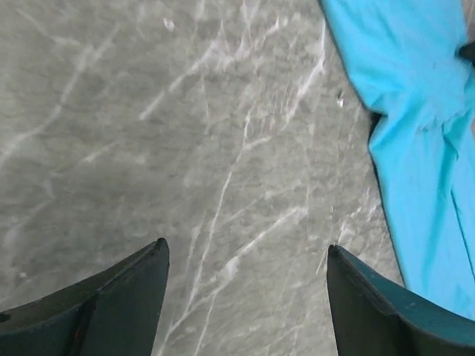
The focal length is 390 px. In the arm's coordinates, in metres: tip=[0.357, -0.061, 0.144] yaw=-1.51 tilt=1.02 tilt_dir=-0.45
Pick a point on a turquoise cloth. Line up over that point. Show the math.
Turquoise cloth: pixel (397, 25)
Going straight down, the gripper lands at: (129, 226)
Offset right in the image ~ 0.267 m
Offset up in the image ~ 0.196 m
Image right, in the arm's axes = (cos(yaw), sin(yaw)) = (cos(-1.51), sin(-1.51)) = (0.061, -0.998)
Image up, in the arm's axes = (-sin(yaw), cos(yaw)) = (0.998, 0.061)
Move = offset right * image right + offset up * image up = 0.267 * (0.061, -0.998) + 0.196 * (0.998, 0.061) = (0.212, -0.255) m
Target = tip + move = (0.357, -0.061) + (0.212, -0.255) = (0.569, -0.316) m
Distance to move = sqrt(0.212**2 + (-0.255)**2) = 0.332 m
Lined up to begin with (within 0.02 m)? 0.332 >= 0.02, so no
